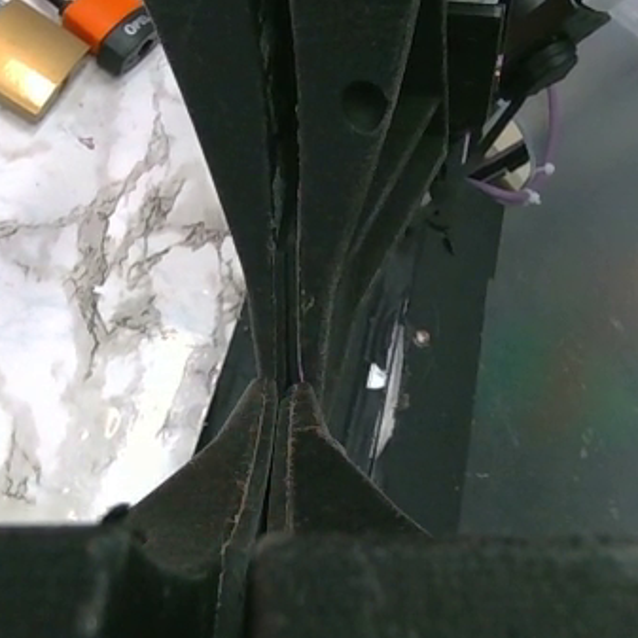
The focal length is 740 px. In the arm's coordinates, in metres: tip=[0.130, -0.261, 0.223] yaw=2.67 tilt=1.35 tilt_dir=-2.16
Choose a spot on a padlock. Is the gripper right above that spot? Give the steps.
Padlock: pixel (19, 57)
Going straight down, the gripper lands at: (64, 536)
Gap right in the picture ≈ -0.059 m
Gap up in the picture ≈ 0.223 m
Picture right, in the arm's axes = (cos(yaw), sin(yaw)) = (cos(2.67), sin(2.67)) = (-0.891, 0.454)
Picture up, in the arm's axes = (-sin(yaw), cos(yaw)) = (-0.454, -0.891)
Move = gap right × picture right + gap up × picture up = -0.059 × (-0.891, 0.454) + 0.223 × (-0.454, -0.891) = (-0.049, -0.225) m
Target = tip + move = (0.130, -0.261) + (-0.049, -0.225) = (0.081, -0.486) m
Distance to move = √((-0.049)² + (-0.225)²) = 0.230 m
Lined up (within 0.02 m)? 0.230 ≥ 0.02, so no
